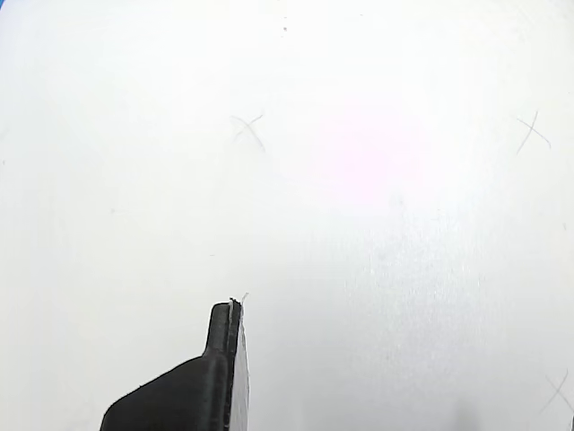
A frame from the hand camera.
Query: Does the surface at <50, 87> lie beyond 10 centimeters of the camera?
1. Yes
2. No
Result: 1
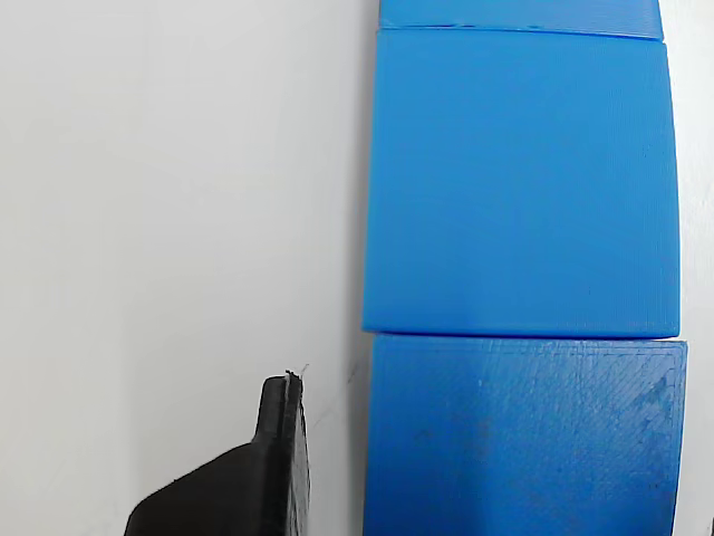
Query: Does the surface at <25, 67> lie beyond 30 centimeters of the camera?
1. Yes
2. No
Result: 2
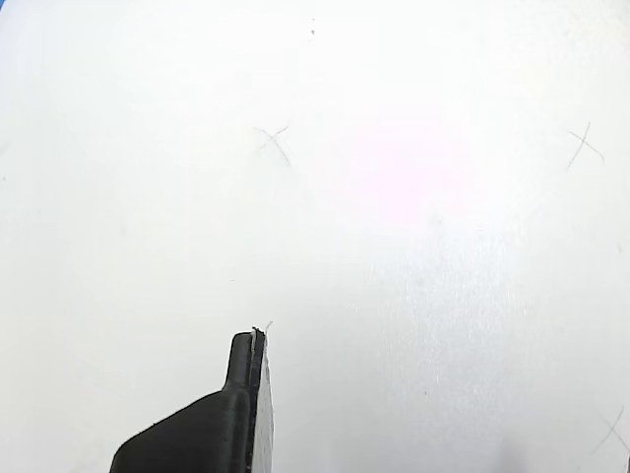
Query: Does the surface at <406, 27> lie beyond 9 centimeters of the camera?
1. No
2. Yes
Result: 2
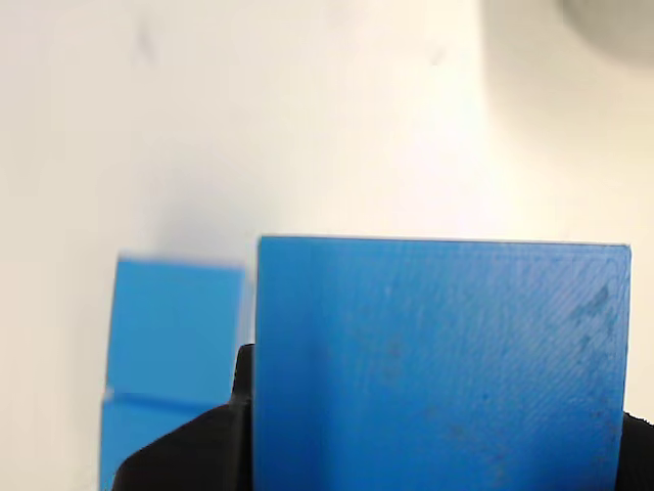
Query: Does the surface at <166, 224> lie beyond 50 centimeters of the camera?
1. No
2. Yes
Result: 1
